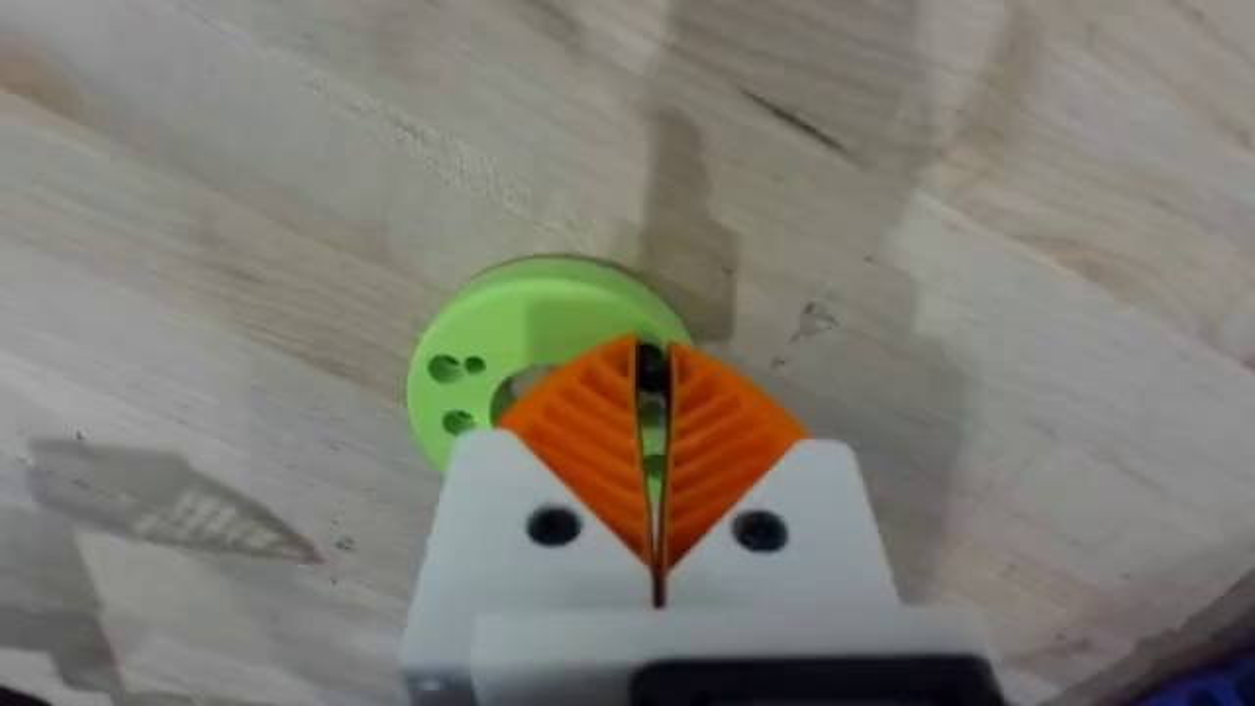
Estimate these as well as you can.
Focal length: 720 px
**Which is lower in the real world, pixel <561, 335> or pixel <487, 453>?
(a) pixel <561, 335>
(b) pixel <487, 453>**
(a)

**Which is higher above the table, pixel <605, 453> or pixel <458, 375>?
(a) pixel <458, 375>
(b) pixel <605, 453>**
(b)

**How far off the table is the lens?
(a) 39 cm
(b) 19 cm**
(b)

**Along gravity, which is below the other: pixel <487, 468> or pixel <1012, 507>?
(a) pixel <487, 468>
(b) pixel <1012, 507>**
(b)

